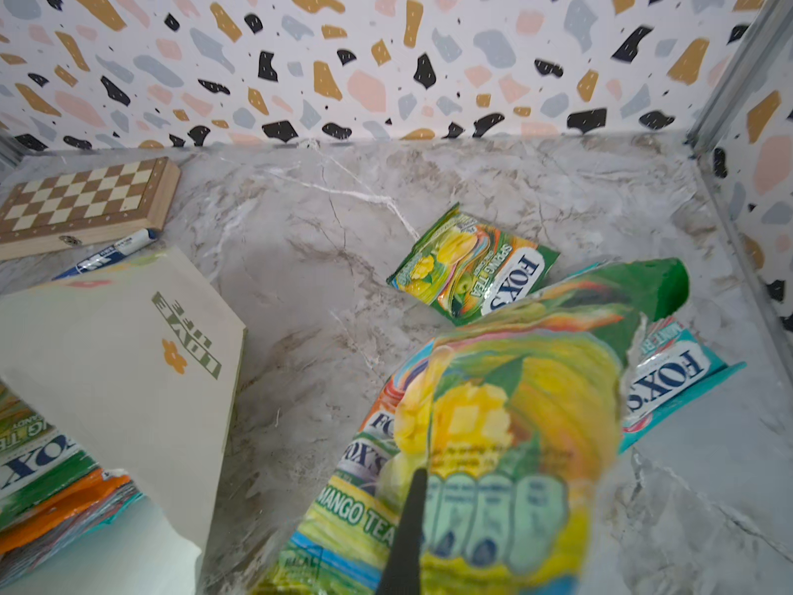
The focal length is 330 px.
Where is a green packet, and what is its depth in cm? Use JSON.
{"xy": [468, 269], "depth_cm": 35.3}
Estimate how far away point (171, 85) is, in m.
0.514
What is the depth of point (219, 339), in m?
0.309
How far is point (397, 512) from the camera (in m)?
0.092
